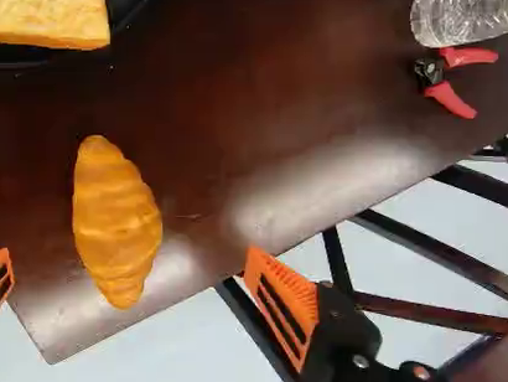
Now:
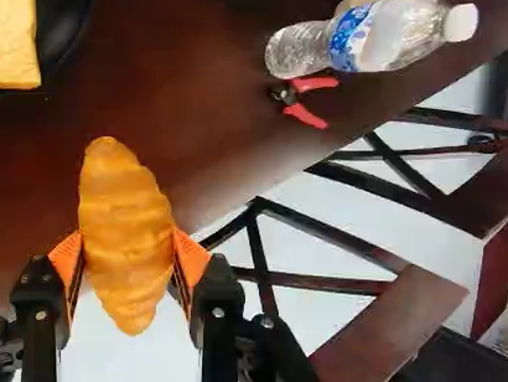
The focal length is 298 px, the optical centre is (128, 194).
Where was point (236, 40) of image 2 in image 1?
out of view
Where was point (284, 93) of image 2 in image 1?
[431, 67]
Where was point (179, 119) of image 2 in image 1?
[287, 100]
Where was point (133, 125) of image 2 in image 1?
[225, 107]
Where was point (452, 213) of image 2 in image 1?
out of view
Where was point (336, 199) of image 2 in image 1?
[414, 199]
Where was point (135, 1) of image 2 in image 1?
out of view
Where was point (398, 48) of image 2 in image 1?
out of view
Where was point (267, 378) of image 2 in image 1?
on the gripper
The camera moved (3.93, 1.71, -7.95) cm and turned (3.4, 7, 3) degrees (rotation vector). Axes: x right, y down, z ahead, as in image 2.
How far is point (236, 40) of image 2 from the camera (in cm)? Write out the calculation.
Same point in image 1: out of view, so can't triangulate
Estimated depth ≈ 35.6 cm
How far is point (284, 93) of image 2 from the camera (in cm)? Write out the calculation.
Same point in image 1: (431, 67)
Lens distortion: too large to triangulate
Estimated depth ≈ 38.8 cm
